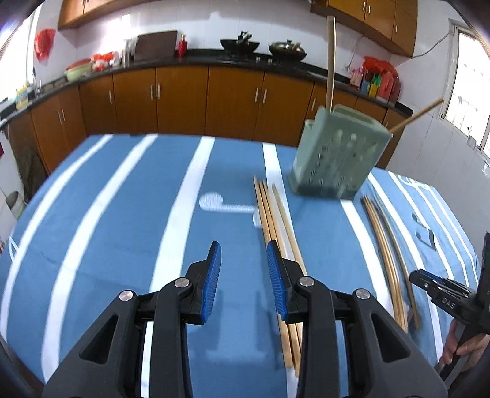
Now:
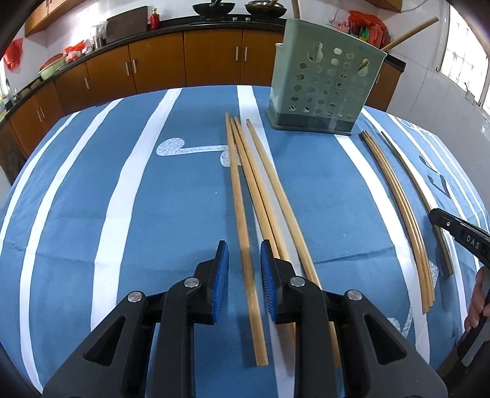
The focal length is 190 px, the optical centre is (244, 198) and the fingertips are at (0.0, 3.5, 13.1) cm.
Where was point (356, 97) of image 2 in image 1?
[362, 171]
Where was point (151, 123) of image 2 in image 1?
[190, 172]
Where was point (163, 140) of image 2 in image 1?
[203, 193]
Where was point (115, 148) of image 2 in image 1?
[159, 192]
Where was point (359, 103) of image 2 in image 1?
[364, 175]
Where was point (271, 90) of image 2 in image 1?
[295, 160]
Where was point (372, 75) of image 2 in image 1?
[378, 152]
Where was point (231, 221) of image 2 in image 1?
[260, 273]
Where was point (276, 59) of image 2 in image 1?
[303, 135]
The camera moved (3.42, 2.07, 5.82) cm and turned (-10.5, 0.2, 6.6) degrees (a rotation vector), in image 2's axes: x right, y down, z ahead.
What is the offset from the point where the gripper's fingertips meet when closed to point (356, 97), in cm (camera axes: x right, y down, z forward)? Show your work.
Same point in image 1: (362, 171)
Lens distortion: too large to triangulate
Depth: about 19.1 cm
Right of the camera: about 14.8 cm
Down from the camera: about -13.3 cm
From the fingertips = (right, down, depth) - fingertips = (14.8, -13.3, 19.1) - (0.0, 3.5, 13.1) = (14.8, -16.8, 6.0) cm
If I closed now, would that point be between the fingertips? no
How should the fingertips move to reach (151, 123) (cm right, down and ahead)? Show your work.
Same point in image 1: (190, 172)
Lens distortion: too large to triangulate
Depth: about 22.6 cm
Right of the camera: about -13.0 cm
Down from the camera: about -10.5 cm
From the fingertips = (right, down, depth) - fingertips = (-13.0, -10.5, 22.6) - (0.0, 3.5, 13.1) = (-13.0, -14.0, 9.5) cm
If I closed now, would that point be between the fingertips? no
